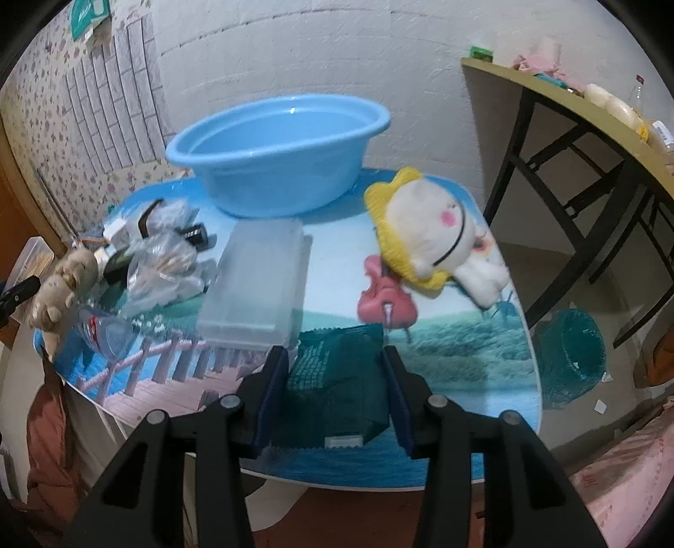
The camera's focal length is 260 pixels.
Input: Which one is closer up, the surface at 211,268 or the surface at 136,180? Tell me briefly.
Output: The surface at 211,268 sits closer.
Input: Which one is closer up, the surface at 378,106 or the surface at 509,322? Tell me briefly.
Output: The surface at 509,322 sits closer.
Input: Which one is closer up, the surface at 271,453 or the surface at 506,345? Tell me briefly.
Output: The surface at 271,453 sits closer.
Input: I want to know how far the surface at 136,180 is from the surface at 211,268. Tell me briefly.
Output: It comes to 102.8 centimetres.
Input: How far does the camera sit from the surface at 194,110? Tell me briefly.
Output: I'd say 59.4 centimetres.
